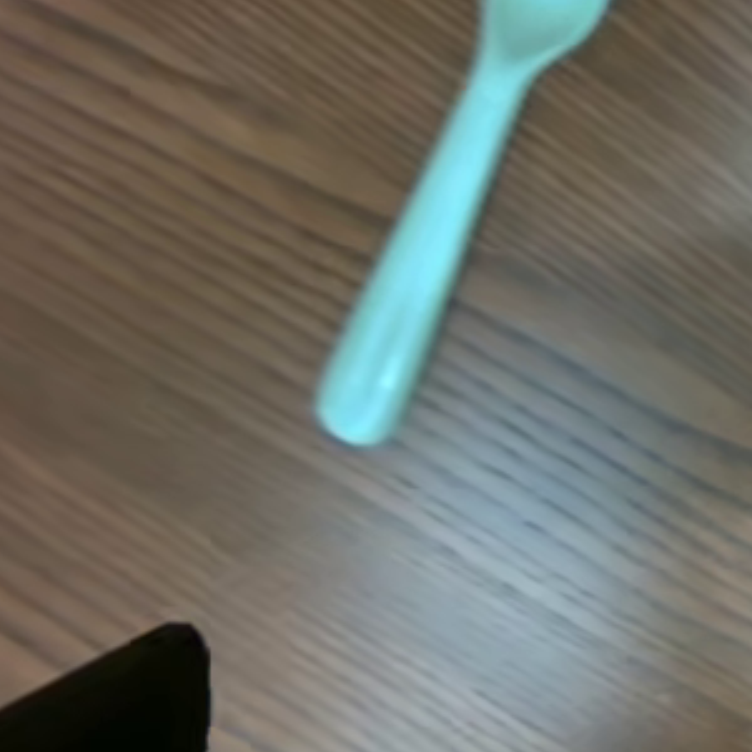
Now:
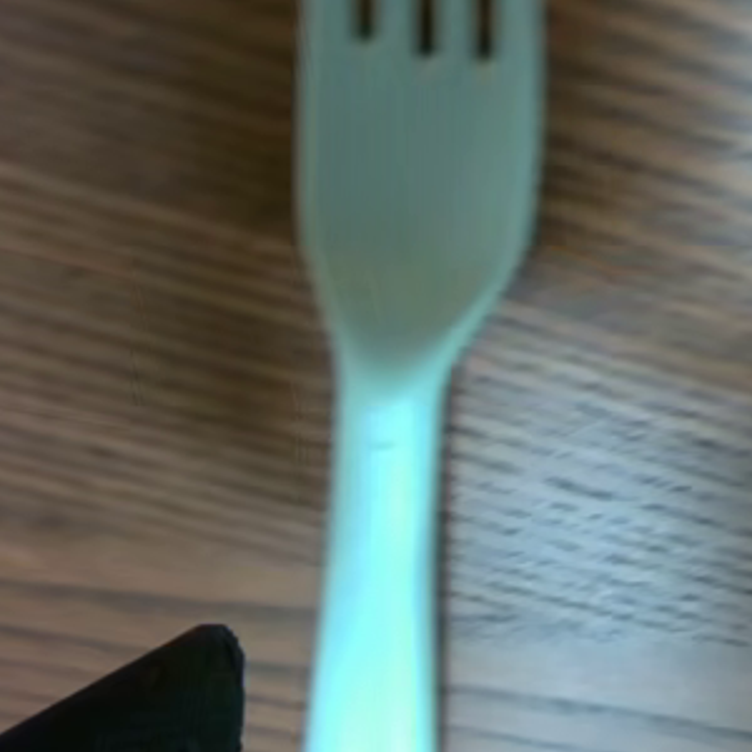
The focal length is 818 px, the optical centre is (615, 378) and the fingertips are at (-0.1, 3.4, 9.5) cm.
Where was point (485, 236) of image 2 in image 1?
[575, 8]
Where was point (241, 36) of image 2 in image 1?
out of view
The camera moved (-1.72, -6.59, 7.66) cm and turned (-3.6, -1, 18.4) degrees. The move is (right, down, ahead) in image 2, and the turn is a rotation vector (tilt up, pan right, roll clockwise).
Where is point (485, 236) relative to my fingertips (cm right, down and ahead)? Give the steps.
Same point in image 1: (575, 8)
Lens distortion: small
Corrected for the turn = (575, 8) rotated by (3.6, 1, -18.4) degrees = (462, -24)
Parallax in y = -24 − 236 = -260 px
Pixels from centre = -24 − 378 = -402 px
Depth = (focal length × move down − pixels from centre × move ahead) / parallax = (818 × (-6.59) − (-402) × 7.66) / (-260) = (-5390.62 − (-3079.32)) / (-260) = -2311.3 / (-260) = 8.9 cm
Right of the camera = (x − centre x) × depth / focal length = (485 − 615) × 8.9 / 818 = -1.4 cm
Down from the camera = (y − centre y) × depth / focal length = (236 − 378) × 8.9 / 818 = -1.5 cm
From the fingertips = (right, down, depth) − fingertips = (-1.4, -1.5, 8.9) − (-0.1, 3.4, 9.5) = (-1.3, -4.9, -0.6) cm
Would closing now pinch that exact spot? no
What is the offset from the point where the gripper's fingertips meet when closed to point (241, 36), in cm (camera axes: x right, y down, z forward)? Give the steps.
Same point in image 1: out of view, so can't triangulate
Estimated depth ≈ 8.7 cm
Right of the camera = (x − centre x) × depth / focal length = (241 − 615) × 8.7 / 818 = -4.0 cm
Down from the camera = (y − centre y) × depth / focal length = (36 − 378) × 8.7 / 818 = -3.6 cm
From the fingertips = (right, down, depth) − fingertips = (-4.0, -3.6, 8.7) − (-0.1, 3.4, 9.5) = (-3.9, -7.0, -0.8) cm
Would closing now pinch that exact spot? no
